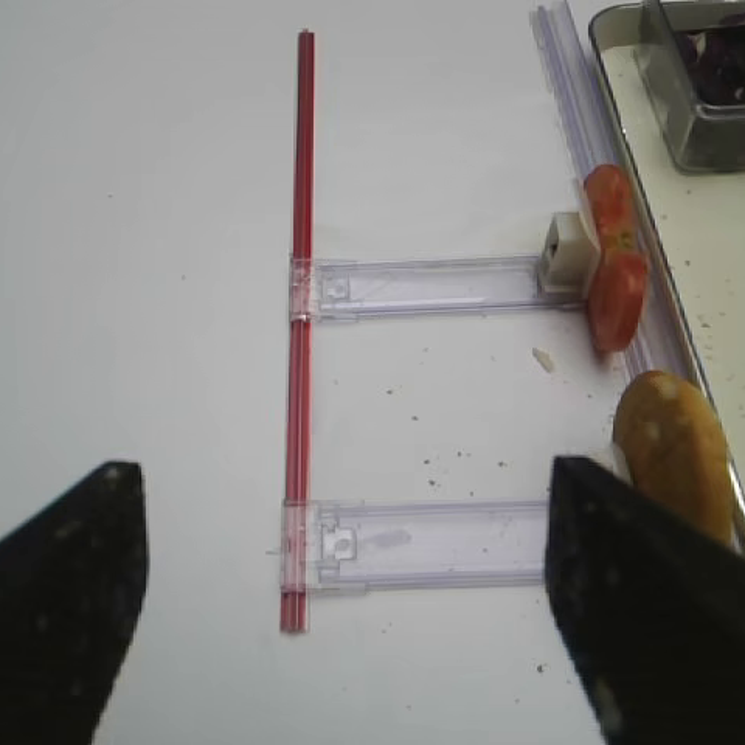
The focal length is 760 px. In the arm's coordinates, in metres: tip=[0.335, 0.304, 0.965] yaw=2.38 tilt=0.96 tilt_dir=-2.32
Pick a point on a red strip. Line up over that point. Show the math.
Red strip: at (297, 457)
Where the gripper would land: (352, 708)
Offset right in the image ≈ -0.024 m
Offset up in the image ≈ 0.106 m
Image right, in the arm's axes = (cos(yaw), sin(yaw)) = (cos(2.38), sin(2.38)) = (-0.724, 0.690)
Image up, in the arm's axes = (-sin(yaw), cos(yaw)) = (-0.690, -0.724)
Move = offset right × image right + offset up × image up = -0.024 × (-0.724, 0.690) + 0.106 × (-0.690, -0.724) = (-0.056, -0.093) m
Target = tip + move = (0.335, 0.304) + (-0.056, -0.093) = (0.279, 0.211) m
Distance to move = √((-0.056)² + (-0.093)²) = 0.109 m
Already lined up (within 0.02 m)? 0.109 ≥ 0.02, so no
